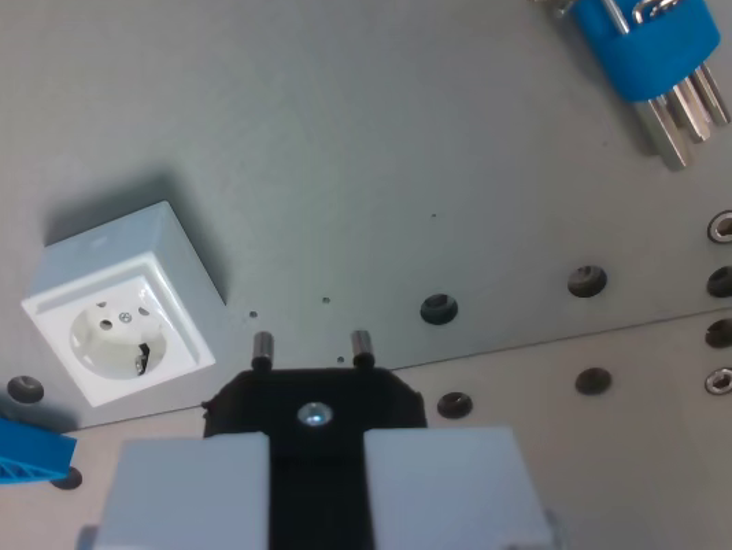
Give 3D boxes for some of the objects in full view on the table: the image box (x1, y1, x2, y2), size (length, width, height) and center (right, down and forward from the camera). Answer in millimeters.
white power socket: [22, 202, 226, 406]; [62, 61, 51]; [-102, 10, 356] mm

